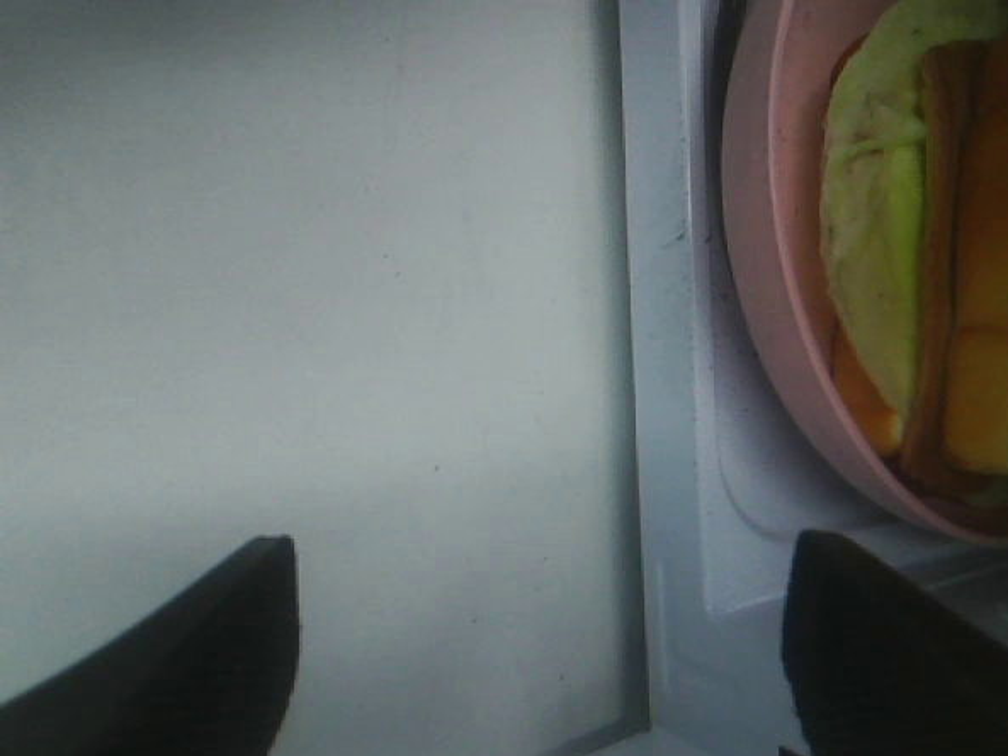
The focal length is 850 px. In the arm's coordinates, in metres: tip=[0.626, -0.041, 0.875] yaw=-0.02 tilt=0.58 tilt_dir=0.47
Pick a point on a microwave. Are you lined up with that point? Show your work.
Microwave: at (735, 483)
Spot straight below the gripper: (297, 447)
Offset right in the image ≈ 0.115 m
Offset up in the image ≈ -0.014 m
Image right, in the arm's axes = (cos(yaw), sin(yaw)) = (cos(-0.02), sin(-0.02)) = (1.000, -0.020)
Image up, in the arm's axes = (-sin(yaw), cos(yaw)) = (0.020, 1.000)
Move = offset right × image right + offset up × image up = 0.115 × (1.000, -0.020) + (-0.014) × (0.020, 1.000) = (0.115, -0.016) m
Target = tip + move = (0.626, -0.041) + (0.115, -0.016) = (0.741, -0.057) m
Length of the move = √(0.115² + (-0.016)²) = 0.116 m
Lined up (within 0.02 m)? 0.116 ≥ 0.02, so no
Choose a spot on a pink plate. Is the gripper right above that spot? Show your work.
Pink plate: at (799, 46)
Spot straight below the gripper: (297, 447)
Offset right in the image ≈ 0.126 m
Offset up in the image ≈ 0.111 m
Image right, in the arm's axes = (cos(yaw), sin(yaw)) = (cos(-0.02), sin(-0.02)) = (1.000, -0.020)
Image up, in the arm's axes = (-sin(yaw), cos(yaw)) = (0.020, 1.000)
Move = offset right × image right + offset up × image up = 0.126 × (1.000, -0.020) + 0.111 × (0.020, 1.000) = (0.128, 0.108) m
Target = tip + move = (0.626, -0.041) + (0.128, 0.108) = (0.754, 0.067) m
Length of the move = √(0.128² + 0.108²) = 0.167 m
Lined up (within 0.02 m)? 0.167 ≥ 0.02, so no
